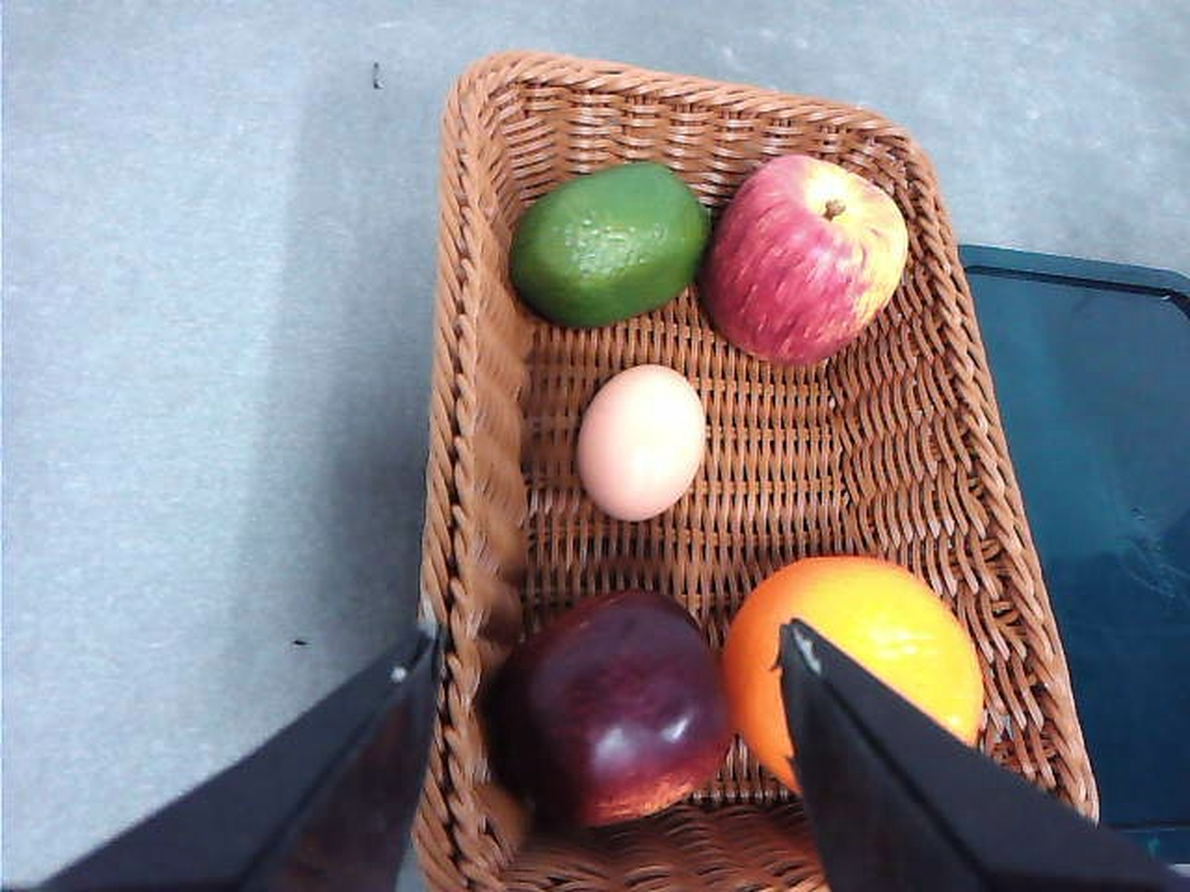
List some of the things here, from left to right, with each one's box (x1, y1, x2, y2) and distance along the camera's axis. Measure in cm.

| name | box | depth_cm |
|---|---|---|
| brown wicker basket | [416, 54, 1097, 892] | 32.3 |
| red apple | [487, 591, 731, 825] | 22.3 |
| green avocado | [511, 162, 710, 327] | 29.7 |
| egg | [576, 364, 707, 520] | 28.3 |
| red apple | [701, 154, 907, 364] | 29.4 |
| orange fruit | [723, 556, 984, 790] | 25.1 |
| dark blue tray | [961, 245, 1190, 862] | 40.7 |

